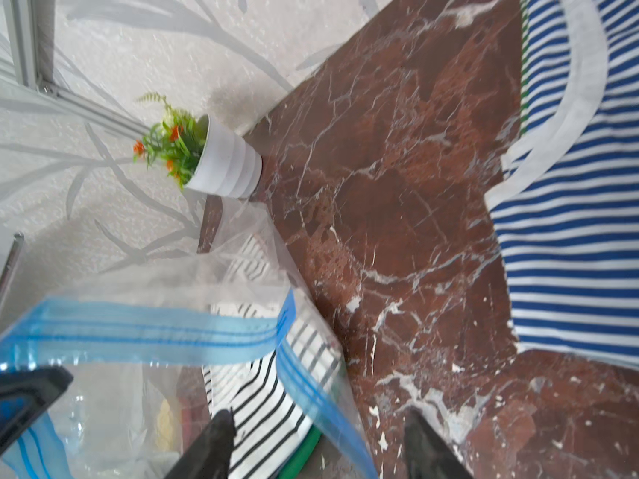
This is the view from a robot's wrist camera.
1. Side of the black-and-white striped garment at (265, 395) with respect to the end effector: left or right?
Left.
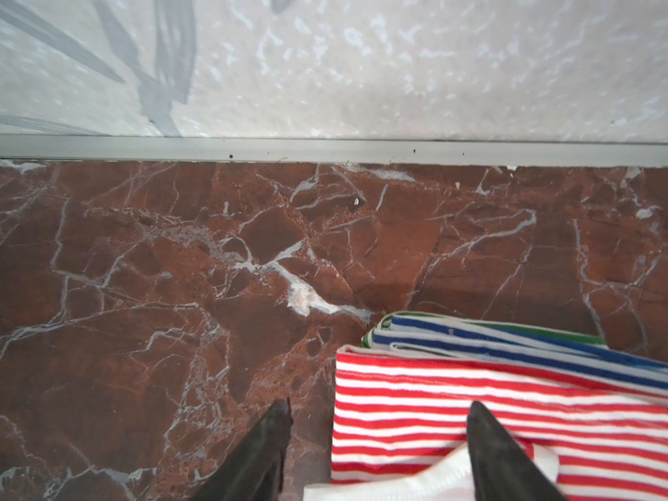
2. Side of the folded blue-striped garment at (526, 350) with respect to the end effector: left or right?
Right.
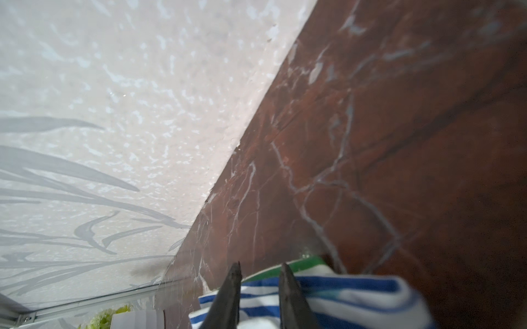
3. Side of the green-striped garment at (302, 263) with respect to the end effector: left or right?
Right.
